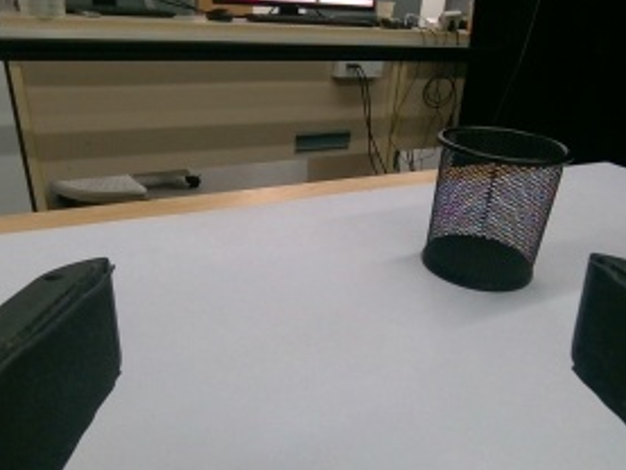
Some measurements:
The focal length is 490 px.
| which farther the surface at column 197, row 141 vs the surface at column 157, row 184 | surface at column 157, row 184 |
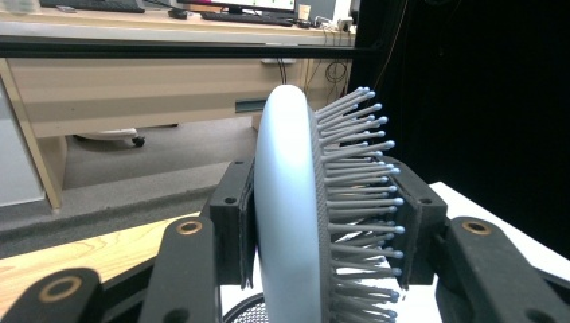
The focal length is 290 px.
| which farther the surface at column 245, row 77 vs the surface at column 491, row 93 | surface at column 245, row 77 |
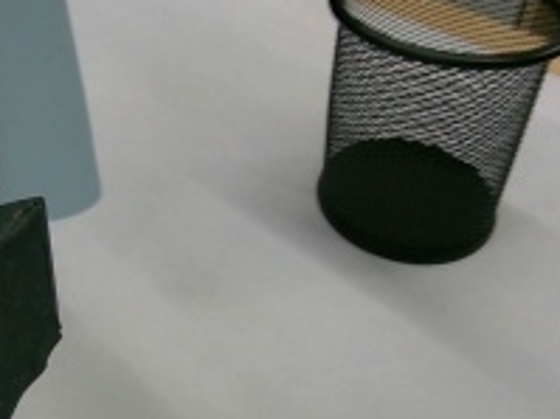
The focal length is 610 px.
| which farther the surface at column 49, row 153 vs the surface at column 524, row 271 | surface at column 524, row 271 |
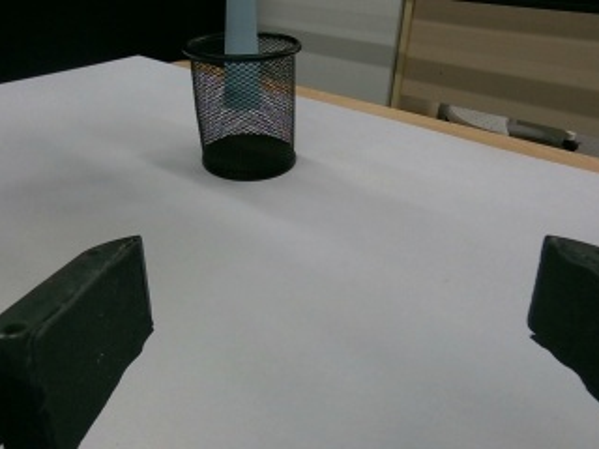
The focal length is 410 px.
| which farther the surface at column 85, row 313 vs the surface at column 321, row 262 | surface at column 321, row 262 |
